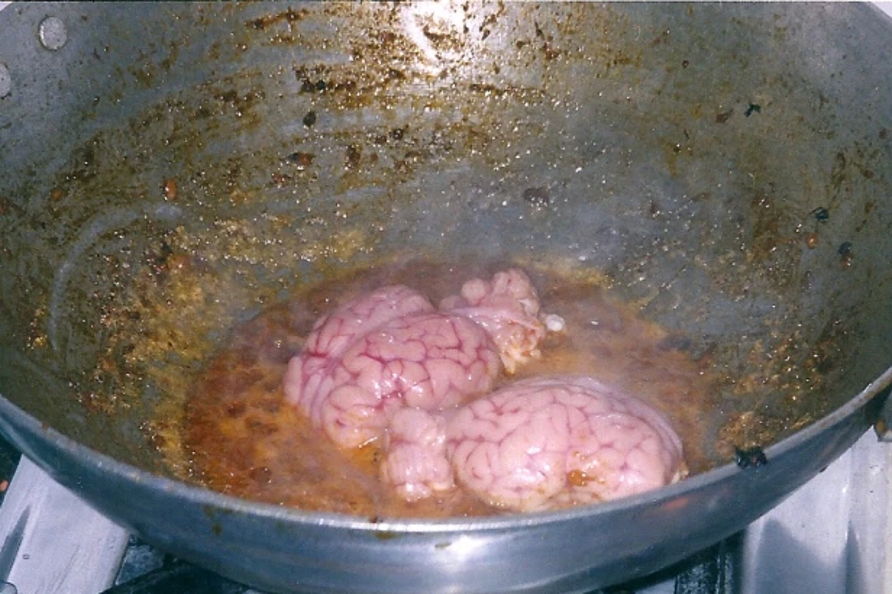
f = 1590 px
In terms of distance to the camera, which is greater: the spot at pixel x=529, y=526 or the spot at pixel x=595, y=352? spot at pixel x=595, y=352
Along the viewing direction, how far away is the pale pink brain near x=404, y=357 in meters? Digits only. 0.526
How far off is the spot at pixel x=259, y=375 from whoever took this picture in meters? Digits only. 0.559
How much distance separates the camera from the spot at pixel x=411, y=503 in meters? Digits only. 0.504
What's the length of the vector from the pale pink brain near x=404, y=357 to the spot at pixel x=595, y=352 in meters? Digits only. 0.077
